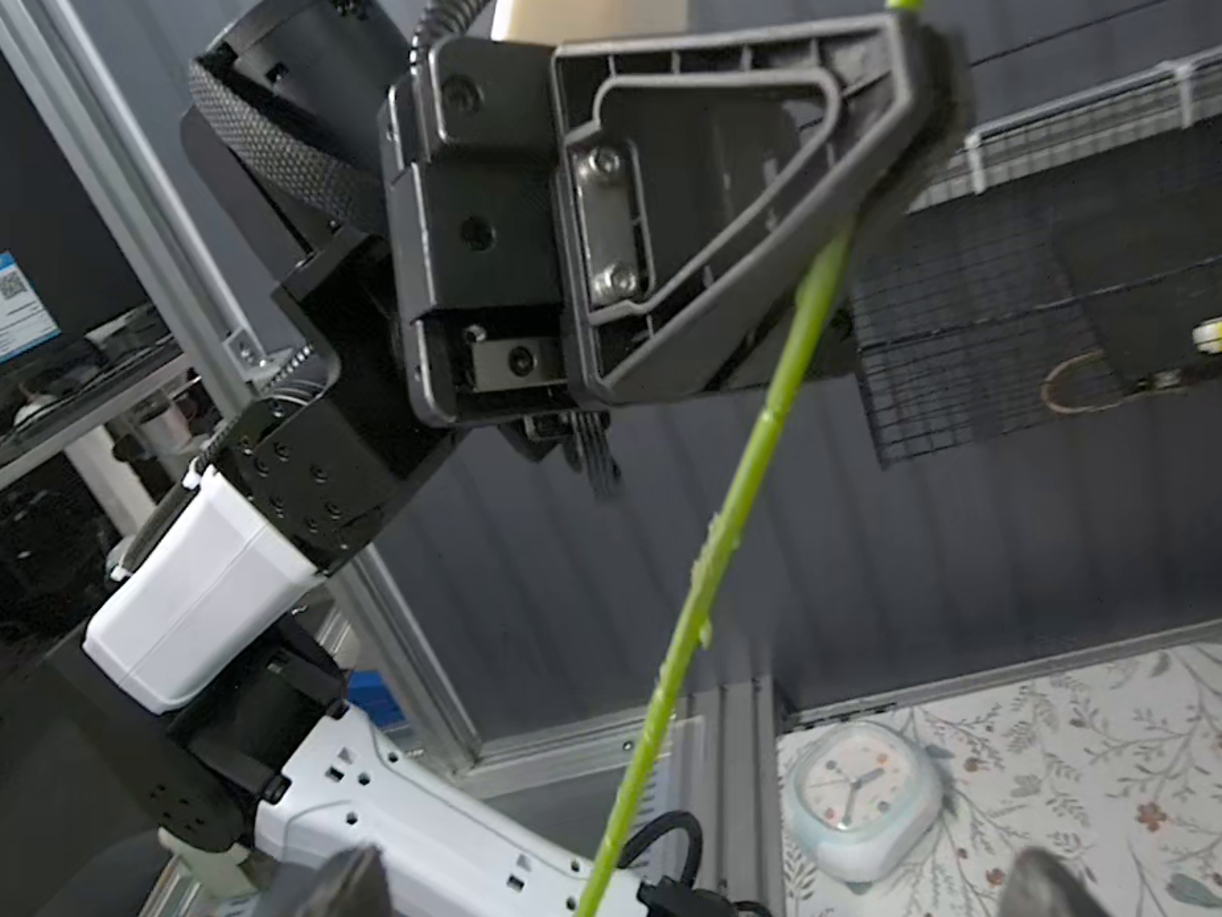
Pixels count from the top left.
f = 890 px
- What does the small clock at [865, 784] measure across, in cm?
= 10.1
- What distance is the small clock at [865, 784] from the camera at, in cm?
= 61.7
